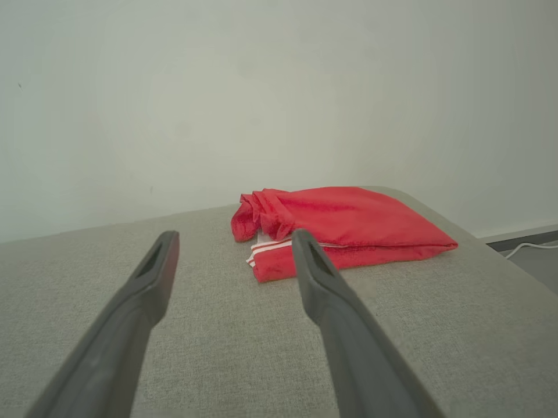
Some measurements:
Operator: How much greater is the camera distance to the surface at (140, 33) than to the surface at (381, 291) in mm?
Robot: 214
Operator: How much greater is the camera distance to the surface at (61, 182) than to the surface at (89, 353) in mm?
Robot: 476
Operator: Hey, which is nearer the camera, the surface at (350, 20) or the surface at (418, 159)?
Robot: surface at (350, 20)
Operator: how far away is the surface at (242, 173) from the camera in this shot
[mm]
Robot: 591
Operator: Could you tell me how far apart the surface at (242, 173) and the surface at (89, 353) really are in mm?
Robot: 547
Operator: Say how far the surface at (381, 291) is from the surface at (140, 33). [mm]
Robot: 536
